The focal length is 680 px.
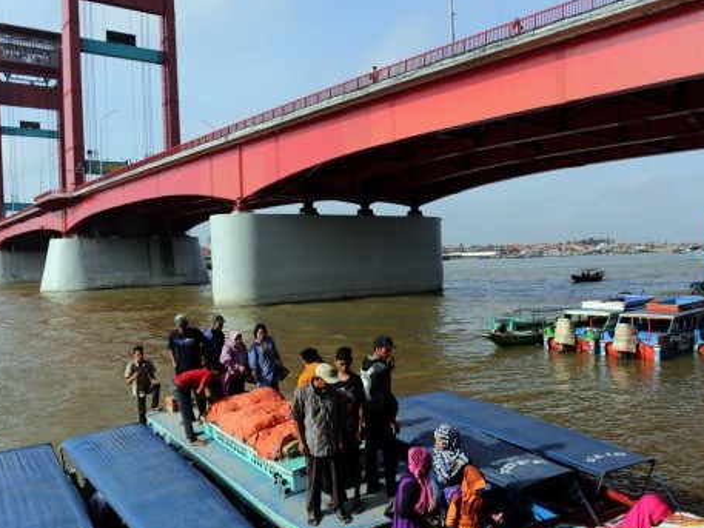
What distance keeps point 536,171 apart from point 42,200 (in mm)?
39426

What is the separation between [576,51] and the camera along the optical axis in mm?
21783

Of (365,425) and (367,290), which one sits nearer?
(365,425)

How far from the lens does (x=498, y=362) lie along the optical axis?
19.8 meters

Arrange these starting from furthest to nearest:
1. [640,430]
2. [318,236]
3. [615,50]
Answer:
[318,236] → [615,50] → [640,430]

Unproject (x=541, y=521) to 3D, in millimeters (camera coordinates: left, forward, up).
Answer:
(-1991, 7064, -2708)

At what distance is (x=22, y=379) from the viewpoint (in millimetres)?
18718

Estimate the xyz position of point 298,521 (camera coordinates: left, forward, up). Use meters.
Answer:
(0.49, 6.12, -2.36)

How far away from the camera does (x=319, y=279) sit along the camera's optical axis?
40.7 m

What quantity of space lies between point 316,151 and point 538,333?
1476 cm

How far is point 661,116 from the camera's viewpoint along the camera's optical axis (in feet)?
80.8

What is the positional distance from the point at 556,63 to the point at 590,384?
11211 millimetres

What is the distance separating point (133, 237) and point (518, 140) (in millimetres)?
41824

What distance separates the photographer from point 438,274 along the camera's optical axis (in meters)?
48.0

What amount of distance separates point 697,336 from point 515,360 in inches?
232

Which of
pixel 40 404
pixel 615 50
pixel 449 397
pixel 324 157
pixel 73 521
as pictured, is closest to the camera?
pixel 73 521

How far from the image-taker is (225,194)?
38.3 meters

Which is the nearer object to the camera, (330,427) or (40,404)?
(330,427)

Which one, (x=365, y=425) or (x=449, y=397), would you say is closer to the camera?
(x=365, y=425)

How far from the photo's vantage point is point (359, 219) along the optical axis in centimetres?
4371

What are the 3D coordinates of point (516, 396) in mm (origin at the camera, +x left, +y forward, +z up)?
(-3701, 15194, -2986)

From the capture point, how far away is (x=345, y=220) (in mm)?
42631

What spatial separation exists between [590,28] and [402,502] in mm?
19362
